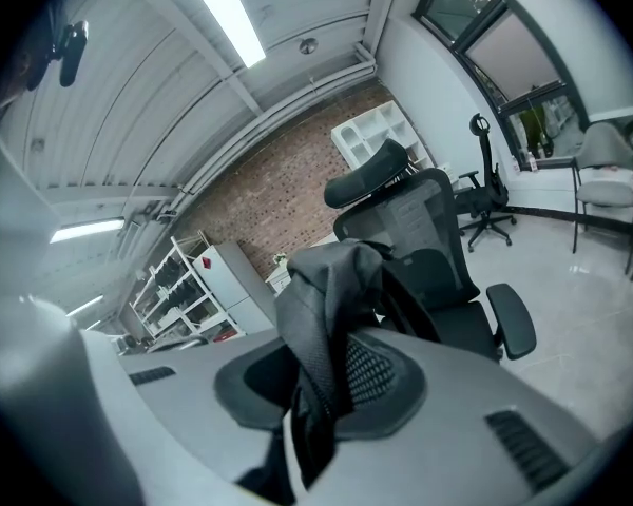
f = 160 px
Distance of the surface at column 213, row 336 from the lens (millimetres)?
2639 mm
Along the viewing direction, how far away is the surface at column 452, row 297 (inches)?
20.6 in
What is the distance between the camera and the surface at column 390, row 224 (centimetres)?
61.0 cm
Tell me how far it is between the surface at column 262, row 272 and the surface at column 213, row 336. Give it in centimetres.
171.8 cm
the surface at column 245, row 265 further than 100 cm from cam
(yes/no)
yes
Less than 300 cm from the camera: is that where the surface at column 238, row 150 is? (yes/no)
yes
